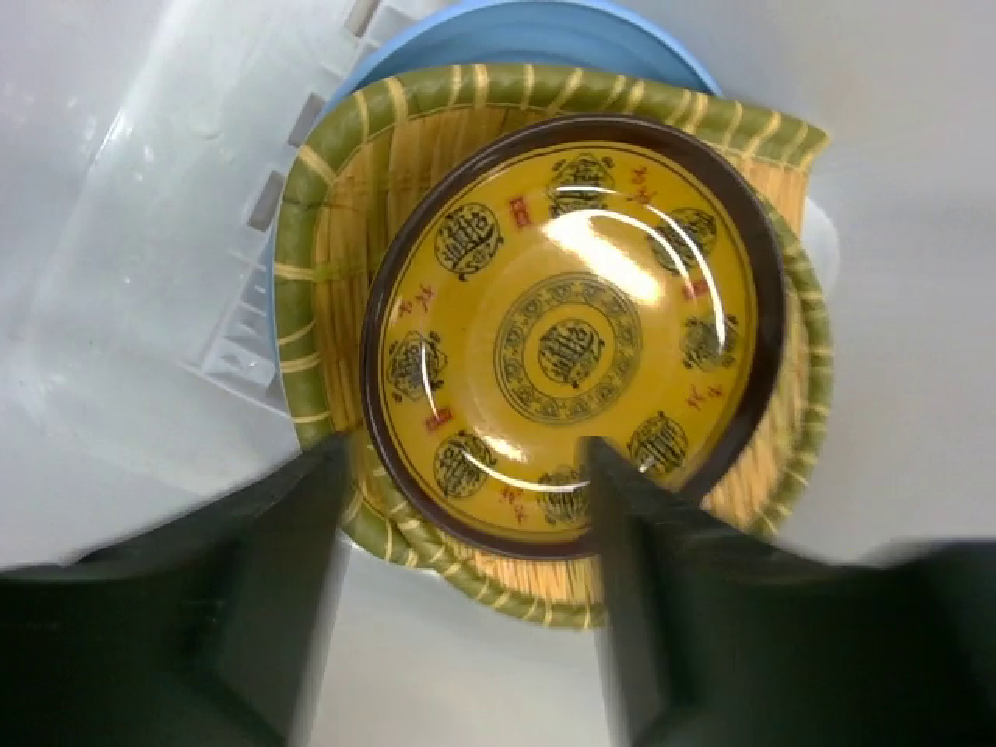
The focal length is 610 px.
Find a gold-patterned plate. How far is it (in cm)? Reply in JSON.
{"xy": [582, 287], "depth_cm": 20.7}
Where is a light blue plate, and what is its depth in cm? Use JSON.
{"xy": [596, 35], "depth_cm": 19.5}
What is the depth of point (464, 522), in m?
0.21
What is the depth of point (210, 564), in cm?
7.4
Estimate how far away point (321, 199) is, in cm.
17.2
